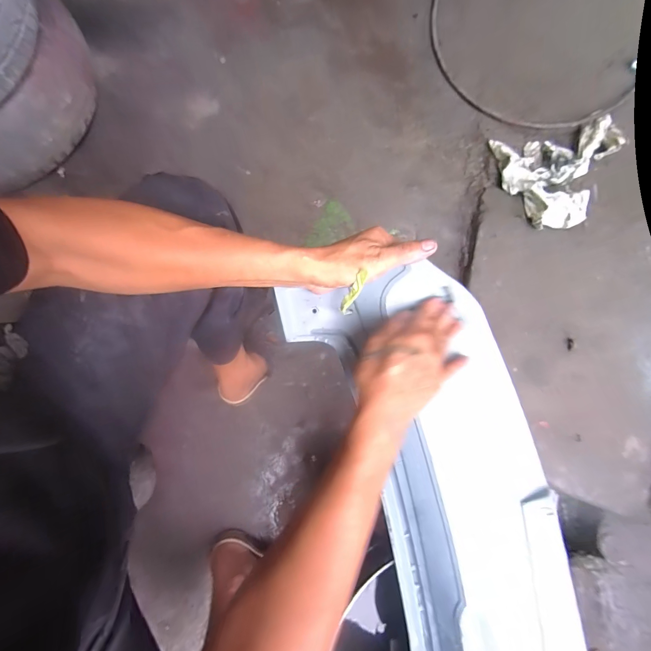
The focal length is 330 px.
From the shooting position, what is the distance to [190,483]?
719 mm

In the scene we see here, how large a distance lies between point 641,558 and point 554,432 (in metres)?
0.349

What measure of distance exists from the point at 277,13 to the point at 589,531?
164.3 cm

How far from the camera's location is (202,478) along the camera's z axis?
725 millimetres

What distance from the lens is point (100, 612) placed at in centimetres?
33.0

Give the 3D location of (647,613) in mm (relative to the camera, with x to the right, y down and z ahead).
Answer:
(732, 653, 739)

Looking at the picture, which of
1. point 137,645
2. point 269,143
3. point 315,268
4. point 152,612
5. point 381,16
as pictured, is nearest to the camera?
point 315,268

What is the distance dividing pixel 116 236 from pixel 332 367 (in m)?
0.569

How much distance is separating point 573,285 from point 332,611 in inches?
35.08

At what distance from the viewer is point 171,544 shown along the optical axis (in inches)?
27.19

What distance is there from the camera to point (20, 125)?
67.6cm

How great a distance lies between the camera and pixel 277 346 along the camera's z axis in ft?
2.453

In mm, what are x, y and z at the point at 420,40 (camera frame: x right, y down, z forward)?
(284, -855, 975)

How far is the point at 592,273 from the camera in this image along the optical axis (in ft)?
2.689

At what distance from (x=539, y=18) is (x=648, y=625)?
1.596 m

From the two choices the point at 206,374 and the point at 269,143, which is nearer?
the point at 206,374

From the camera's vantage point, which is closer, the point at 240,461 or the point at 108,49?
the point at 240,461

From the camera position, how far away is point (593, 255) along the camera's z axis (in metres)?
0.828

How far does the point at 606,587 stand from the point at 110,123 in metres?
1.643

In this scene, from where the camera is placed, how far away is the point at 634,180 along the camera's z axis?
93.5 cm

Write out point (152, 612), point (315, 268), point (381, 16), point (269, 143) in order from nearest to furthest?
point (315, 268), point (152, 612), point (269, 143), point (381, 16)

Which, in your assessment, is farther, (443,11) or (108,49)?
(443,11)

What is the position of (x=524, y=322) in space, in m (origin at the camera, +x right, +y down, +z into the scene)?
(0.474, -0.007, 0.776)
